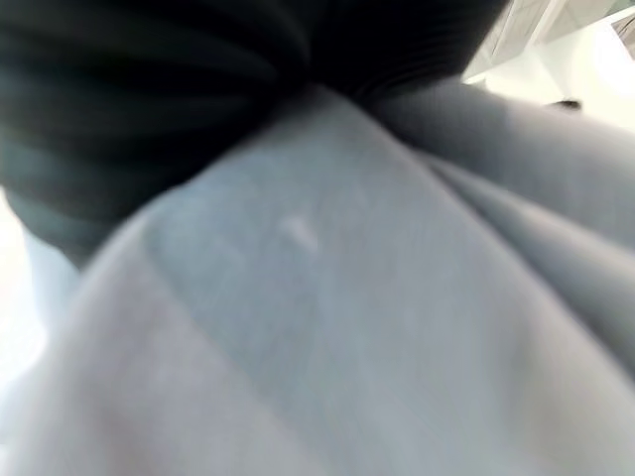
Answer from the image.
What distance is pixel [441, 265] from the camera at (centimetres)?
Looks like 6.8 centimetres.

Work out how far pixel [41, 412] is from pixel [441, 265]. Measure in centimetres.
~8.7 centimetres

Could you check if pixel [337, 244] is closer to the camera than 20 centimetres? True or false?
true

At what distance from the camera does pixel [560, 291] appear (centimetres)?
Roughly 7.1 centimetres.

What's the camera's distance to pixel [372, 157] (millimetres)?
Depth: 77 millimetres.

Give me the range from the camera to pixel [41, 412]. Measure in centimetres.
The depth is 6.1 centimetres.

